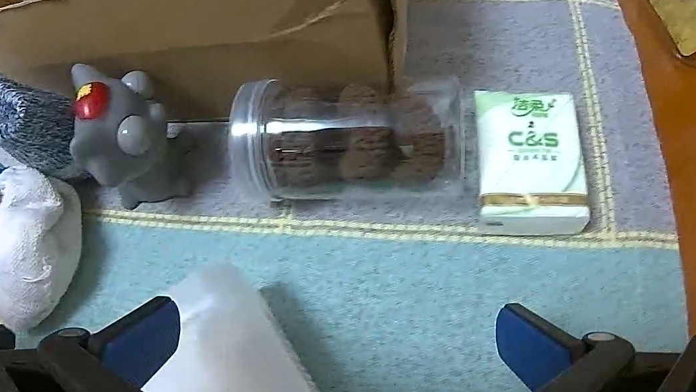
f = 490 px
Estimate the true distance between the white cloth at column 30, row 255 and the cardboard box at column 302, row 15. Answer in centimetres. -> 15.8 cm
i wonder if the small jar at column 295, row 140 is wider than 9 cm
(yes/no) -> No
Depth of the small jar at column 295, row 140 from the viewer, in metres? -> 0.189 m
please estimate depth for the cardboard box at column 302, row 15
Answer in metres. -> 0.174 m
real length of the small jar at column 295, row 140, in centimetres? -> 9.5 cm
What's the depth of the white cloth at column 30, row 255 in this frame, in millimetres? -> 188 mm
